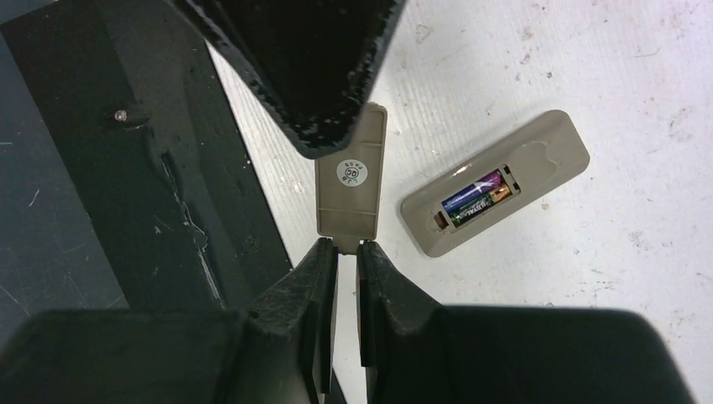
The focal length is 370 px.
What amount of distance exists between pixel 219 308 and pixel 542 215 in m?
0.26

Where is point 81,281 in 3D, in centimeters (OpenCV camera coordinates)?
(-21.2, 6.2, 28.2)

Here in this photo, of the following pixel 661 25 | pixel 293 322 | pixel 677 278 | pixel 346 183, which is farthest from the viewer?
pixel 677 278

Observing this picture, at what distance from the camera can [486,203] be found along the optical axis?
0.25 metres

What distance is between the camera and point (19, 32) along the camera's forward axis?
0.26 m

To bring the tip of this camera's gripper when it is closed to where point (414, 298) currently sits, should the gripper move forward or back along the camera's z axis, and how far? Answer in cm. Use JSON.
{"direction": "back", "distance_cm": 6.3}

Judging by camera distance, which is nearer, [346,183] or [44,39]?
[346,183]

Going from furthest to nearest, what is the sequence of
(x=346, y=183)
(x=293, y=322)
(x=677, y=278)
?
(x=677, y=278) → (x=346, y=183) → (x=293, y=322)

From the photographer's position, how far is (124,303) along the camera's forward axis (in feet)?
0.93

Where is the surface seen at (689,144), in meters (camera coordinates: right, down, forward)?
(0.244, -0.041, 0.262)

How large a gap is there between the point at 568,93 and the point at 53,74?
37.1cm

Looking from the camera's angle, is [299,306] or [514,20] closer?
[299,306]

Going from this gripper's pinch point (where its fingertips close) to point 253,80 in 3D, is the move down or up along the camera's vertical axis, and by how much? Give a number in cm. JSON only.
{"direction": "up", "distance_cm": 4.2}

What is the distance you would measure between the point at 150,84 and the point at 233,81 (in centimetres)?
6.0

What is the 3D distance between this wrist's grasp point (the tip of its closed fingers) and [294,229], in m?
0.13

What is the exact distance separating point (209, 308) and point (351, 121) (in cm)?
25.4

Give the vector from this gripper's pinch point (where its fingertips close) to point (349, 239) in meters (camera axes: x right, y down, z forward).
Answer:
(0.001, -0.003, -0.004)

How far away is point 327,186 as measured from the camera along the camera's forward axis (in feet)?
0.45

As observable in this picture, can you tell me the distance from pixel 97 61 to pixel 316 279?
0.870ft

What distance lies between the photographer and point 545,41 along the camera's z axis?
0.834 feet

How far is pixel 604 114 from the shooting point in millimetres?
260

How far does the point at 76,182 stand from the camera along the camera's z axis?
0.887 feet

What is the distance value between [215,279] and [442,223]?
176 millimetres

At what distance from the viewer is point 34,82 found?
0.855 feet

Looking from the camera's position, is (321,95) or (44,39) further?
(44,39)

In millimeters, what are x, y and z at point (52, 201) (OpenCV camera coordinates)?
(-228, 0, 273)

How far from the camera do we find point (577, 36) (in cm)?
25.3
